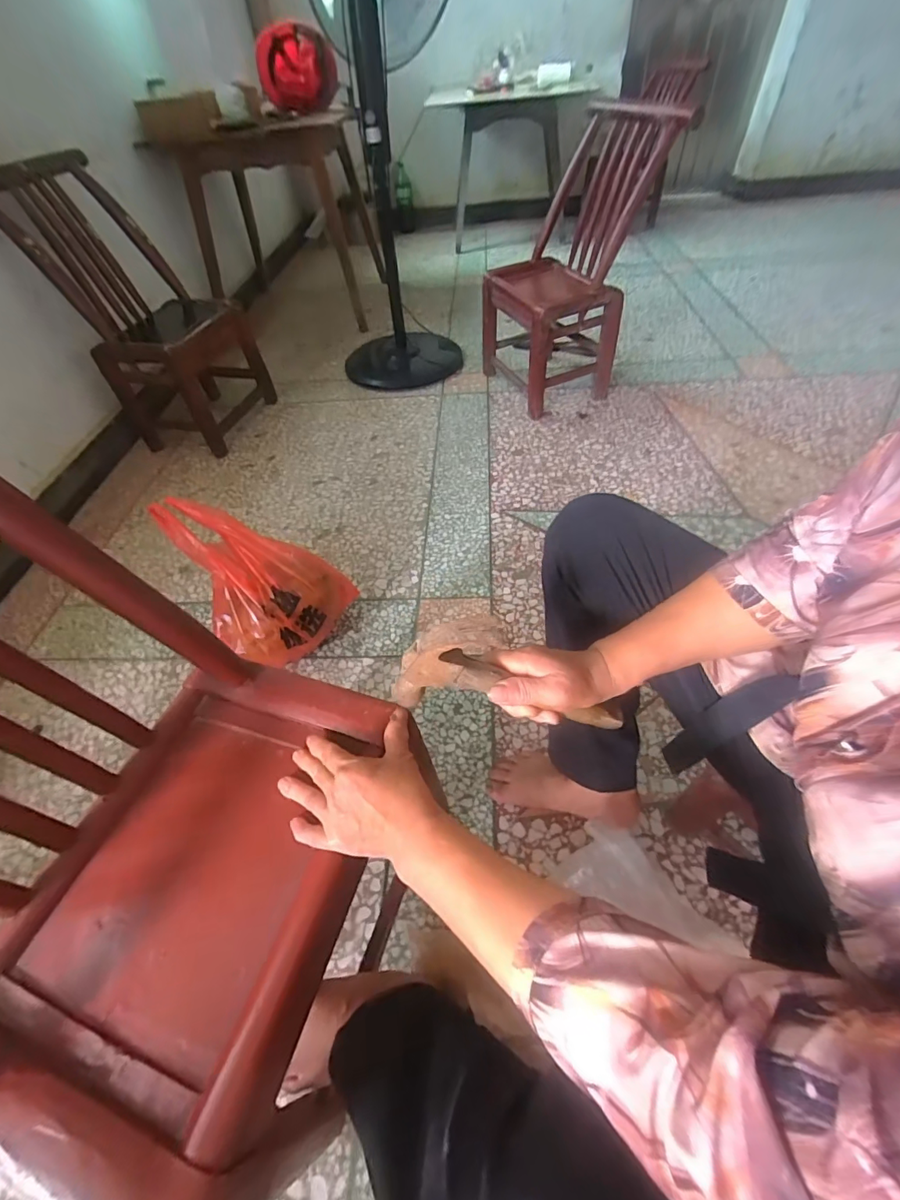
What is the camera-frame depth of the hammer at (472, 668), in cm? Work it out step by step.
Edge pixels: (392, 693), (621, 716)
True span across the line of sight ≈ 21.2 cm
Span in pixels = √((621 - 392)² + (716 - 693)²) = 230 px
Focal length ≈ 450 px
Depth = focal length × true span / span in pixels = 450 × 21.2 / 230 = 41.5 cm
